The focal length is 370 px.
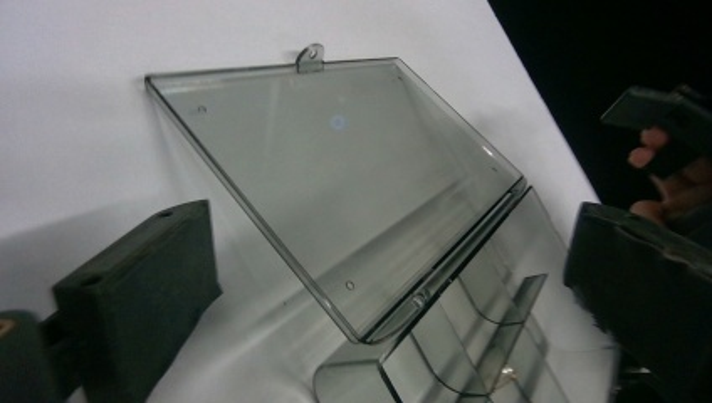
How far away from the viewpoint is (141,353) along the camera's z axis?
0.062m

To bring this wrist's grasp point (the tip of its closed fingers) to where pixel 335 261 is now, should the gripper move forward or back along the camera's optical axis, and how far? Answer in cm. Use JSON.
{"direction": "forward", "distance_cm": 5.7}

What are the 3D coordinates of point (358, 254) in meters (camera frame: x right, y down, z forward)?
(0.001, 0.026, 0.180)

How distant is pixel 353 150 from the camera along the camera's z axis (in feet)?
0.672

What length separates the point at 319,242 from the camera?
0.166 metres

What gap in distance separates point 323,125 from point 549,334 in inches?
8.72

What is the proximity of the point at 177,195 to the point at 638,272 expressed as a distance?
5.31 inches

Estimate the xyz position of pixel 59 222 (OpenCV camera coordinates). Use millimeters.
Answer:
(-88, 6, 107)

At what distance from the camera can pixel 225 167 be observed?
149 mm

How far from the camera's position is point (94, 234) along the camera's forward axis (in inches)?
4.39

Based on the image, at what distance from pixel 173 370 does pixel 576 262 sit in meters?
0.116

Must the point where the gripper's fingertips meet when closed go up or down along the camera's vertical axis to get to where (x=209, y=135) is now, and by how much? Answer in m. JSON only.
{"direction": "up", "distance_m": 0.029}

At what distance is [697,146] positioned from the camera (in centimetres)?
23.9

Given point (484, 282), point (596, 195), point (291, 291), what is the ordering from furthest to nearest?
point (596, 195), point (484, 282), point (291, 291)

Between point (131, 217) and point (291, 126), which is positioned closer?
point (131, 217)

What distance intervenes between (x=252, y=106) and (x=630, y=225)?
5.91 inches

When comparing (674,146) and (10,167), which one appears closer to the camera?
(10,167)

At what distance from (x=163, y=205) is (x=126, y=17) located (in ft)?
0.263

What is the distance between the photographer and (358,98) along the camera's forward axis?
0.741 ft

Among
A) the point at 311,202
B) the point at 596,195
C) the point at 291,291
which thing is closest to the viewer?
the point at 291,291

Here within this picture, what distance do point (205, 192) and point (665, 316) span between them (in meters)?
0.137

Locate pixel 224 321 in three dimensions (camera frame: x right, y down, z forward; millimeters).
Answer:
(-46, 42, 127)

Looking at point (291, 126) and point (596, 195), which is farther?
point (596, 195)

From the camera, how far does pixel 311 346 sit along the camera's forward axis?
0.145m

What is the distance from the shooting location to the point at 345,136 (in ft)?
0.669

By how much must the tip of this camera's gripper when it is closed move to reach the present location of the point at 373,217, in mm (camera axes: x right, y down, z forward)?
(0, 6, 84)

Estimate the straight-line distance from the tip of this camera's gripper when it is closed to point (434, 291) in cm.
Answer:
4.4
